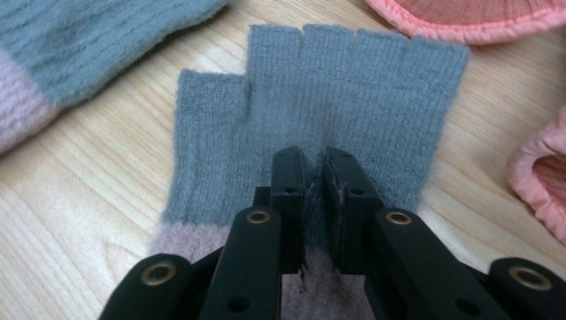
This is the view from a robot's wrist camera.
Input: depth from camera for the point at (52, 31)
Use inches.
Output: 5.2 in
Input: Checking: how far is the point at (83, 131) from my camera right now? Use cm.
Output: 12.8 cm
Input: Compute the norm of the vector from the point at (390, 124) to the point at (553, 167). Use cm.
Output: 5.5 cm
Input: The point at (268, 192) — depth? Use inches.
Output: 3.3 in
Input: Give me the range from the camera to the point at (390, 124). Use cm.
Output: 10.2 cm
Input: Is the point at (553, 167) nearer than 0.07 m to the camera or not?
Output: no
